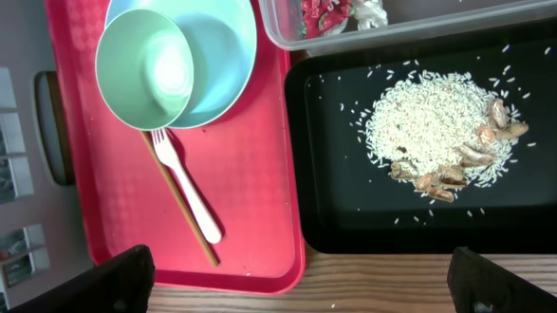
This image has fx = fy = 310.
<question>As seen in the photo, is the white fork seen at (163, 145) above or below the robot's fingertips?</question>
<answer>Above</answer>
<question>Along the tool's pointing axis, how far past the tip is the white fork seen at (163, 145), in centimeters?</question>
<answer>25.5 centimeters</answer>
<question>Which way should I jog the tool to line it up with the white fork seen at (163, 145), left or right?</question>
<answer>Left</answer>
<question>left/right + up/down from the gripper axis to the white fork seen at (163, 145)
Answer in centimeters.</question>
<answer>Left: 16.2 centimeters and down: 7.5 centimeters</answer>
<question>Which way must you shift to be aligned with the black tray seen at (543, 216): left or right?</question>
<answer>Right</answer>
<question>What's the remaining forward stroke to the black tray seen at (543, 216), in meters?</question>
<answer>0.158 meters</answer>
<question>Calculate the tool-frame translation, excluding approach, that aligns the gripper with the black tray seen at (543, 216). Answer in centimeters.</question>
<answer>Right: 22.1 centimeters and down: 10.2 centimeters</answer>
